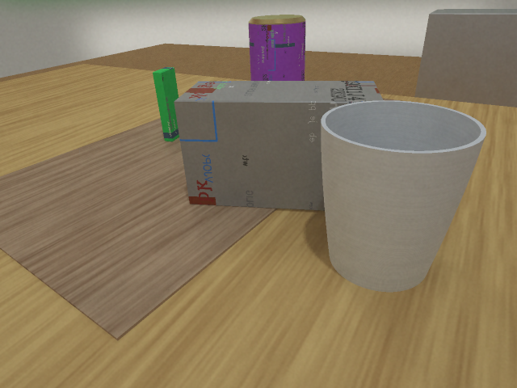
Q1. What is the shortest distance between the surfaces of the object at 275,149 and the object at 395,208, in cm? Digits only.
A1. 1.0

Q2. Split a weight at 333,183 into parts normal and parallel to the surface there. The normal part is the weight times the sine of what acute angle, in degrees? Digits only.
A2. 5

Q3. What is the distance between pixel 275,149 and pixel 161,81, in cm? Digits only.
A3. 19.1

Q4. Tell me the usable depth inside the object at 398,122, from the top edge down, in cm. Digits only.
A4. 8.9

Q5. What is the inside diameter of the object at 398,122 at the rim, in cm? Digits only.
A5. 7.6

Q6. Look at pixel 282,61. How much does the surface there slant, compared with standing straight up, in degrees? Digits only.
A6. 0

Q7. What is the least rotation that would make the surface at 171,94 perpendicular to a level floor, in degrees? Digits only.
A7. 0

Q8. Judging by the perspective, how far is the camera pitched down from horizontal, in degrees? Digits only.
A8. 30

